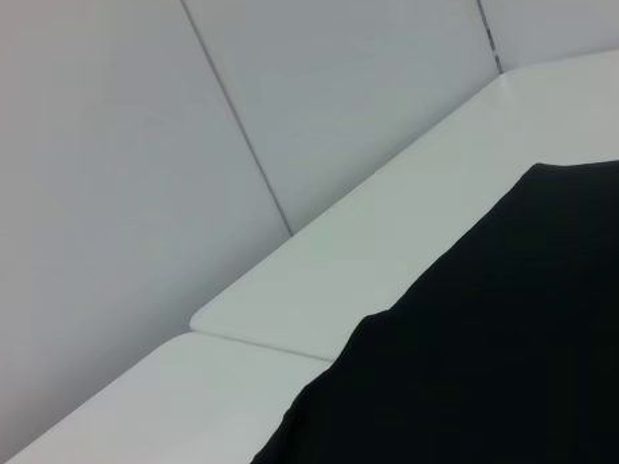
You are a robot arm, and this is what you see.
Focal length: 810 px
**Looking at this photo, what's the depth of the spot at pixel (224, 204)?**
Roughly 865 mm.

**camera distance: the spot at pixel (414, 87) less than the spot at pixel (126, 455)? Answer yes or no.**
No.

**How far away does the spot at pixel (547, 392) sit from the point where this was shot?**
Roughly 466 mm.

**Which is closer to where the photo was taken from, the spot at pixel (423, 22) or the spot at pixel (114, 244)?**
The spot at pixel (114, 244).

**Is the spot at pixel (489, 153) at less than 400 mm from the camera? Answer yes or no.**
No.

